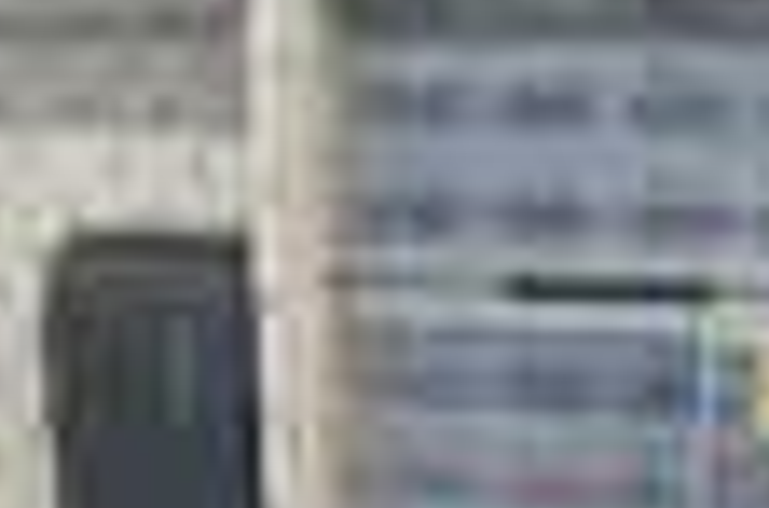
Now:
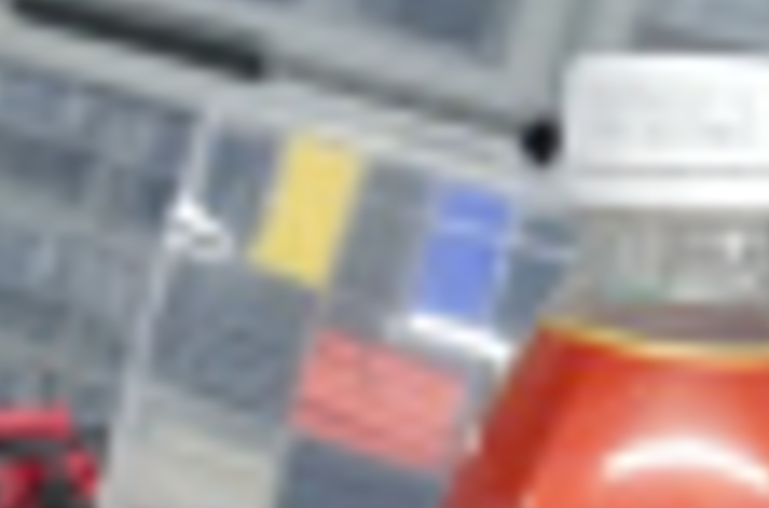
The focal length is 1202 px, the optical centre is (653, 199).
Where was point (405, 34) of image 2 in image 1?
out of view
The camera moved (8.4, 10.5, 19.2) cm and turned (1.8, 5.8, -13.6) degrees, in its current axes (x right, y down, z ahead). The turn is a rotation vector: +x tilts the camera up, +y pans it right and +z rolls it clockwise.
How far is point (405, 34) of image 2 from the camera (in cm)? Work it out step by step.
In image 1: out of view, so can't triangulate
Estimated depth ≈ 37.5 cm
